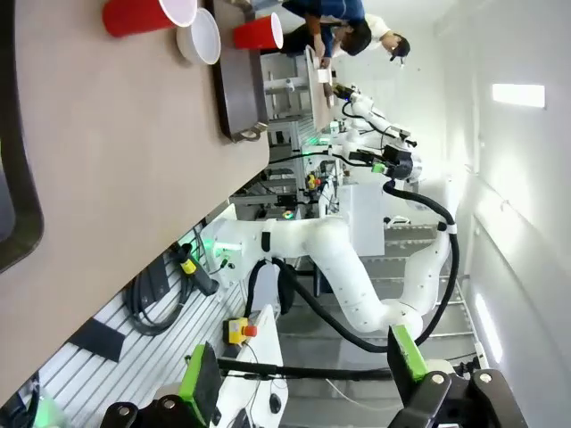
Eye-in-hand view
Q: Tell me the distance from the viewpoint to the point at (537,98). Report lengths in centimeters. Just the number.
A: 202.0
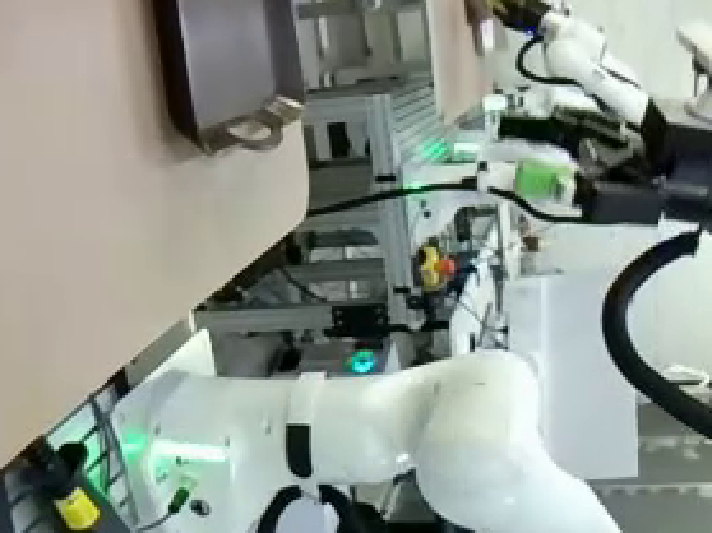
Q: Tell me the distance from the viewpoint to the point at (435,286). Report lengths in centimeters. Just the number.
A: 243.1
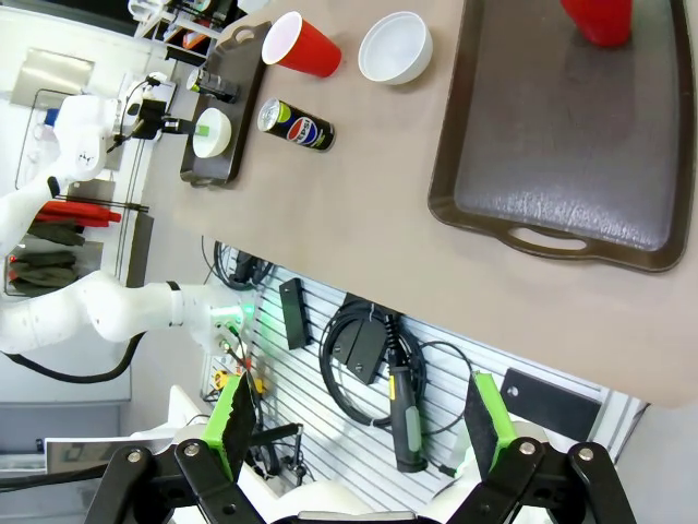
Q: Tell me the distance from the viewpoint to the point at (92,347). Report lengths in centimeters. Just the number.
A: 365.1
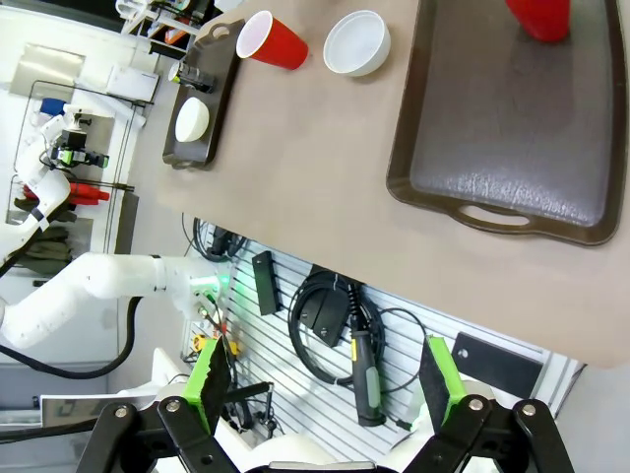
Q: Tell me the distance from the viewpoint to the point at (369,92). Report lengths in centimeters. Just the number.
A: 50.8
